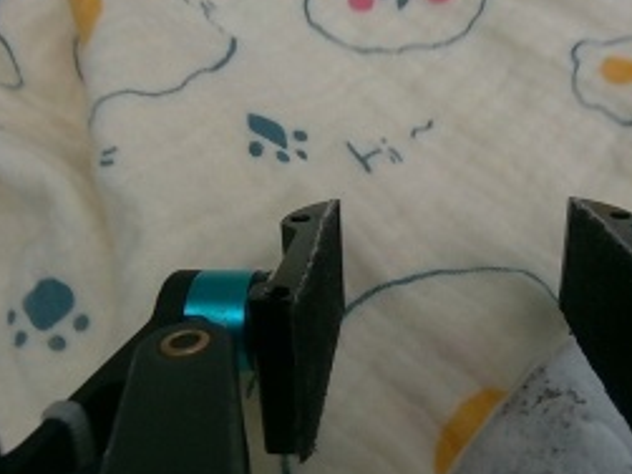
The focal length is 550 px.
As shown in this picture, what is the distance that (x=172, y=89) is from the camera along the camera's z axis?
126 mm

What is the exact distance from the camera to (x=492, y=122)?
0.115 meters

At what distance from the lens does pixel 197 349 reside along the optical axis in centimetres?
6.8

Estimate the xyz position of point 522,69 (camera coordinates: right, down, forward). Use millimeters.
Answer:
(49, -40, 123)

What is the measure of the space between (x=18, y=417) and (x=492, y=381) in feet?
0.277

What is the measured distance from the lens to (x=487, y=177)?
10.6cm

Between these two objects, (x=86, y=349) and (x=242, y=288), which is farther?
(x=86, y=349)

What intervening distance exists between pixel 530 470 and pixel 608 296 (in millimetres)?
45

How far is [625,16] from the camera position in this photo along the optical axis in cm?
12.9

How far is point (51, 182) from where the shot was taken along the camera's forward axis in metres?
0.112

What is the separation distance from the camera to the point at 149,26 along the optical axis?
13.9 cm

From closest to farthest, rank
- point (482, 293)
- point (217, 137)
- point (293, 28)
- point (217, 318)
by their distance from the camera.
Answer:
point (217, 318) → point (482, 293) → point (217, 137) → point (293, 28)

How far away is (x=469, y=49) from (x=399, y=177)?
4.5cm

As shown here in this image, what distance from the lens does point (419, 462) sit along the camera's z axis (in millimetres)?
99

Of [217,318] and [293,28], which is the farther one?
[293,28]

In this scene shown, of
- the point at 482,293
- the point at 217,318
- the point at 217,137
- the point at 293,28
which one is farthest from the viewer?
the point at 293,28

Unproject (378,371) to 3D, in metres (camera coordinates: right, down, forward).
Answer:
(0.011, 0.023, 0.093)

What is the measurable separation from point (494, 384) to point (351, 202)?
4.6 centimetres

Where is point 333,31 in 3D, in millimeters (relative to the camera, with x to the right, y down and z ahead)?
(5, -53, 141)

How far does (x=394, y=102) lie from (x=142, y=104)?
0.054 metres

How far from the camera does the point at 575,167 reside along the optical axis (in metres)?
0.104

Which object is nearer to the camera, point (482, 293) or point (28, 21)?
point (482, 293)

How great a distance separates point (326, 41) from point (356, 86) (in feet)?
0.063
